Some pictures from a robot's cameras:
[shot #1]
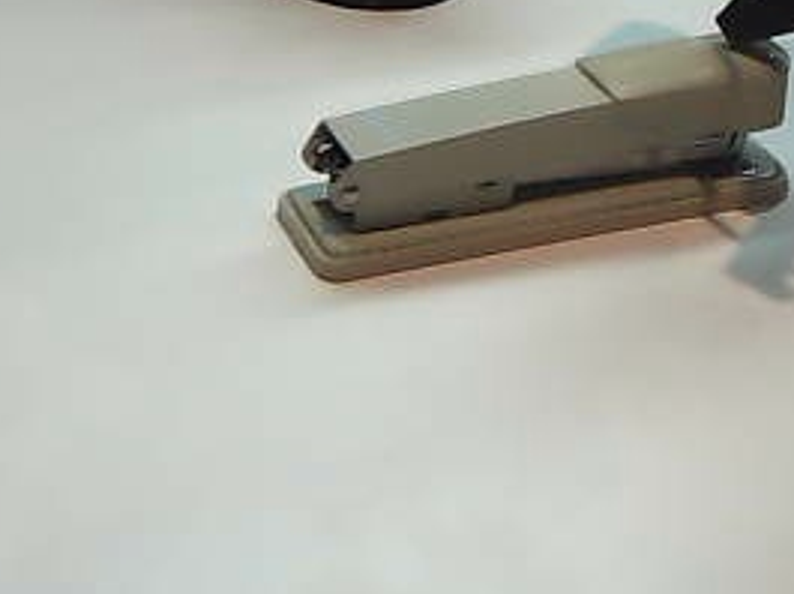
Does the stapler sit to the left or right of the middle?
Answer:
Right
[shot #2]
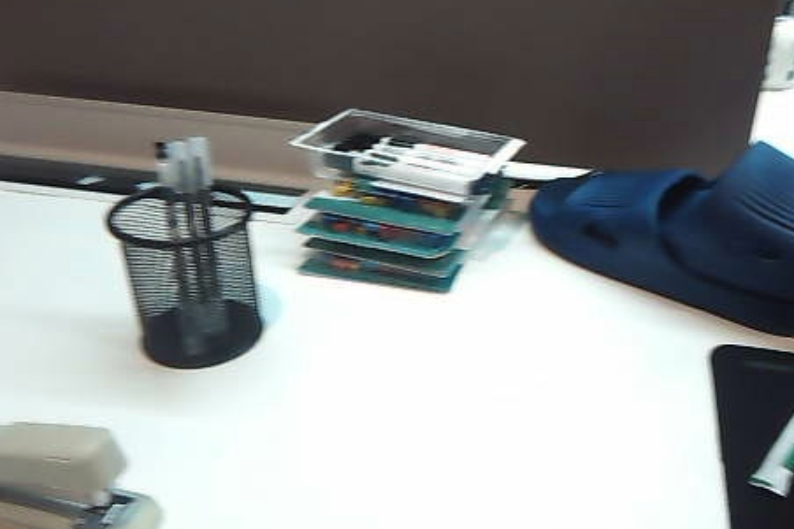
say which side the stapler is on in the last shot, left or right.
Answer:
Left
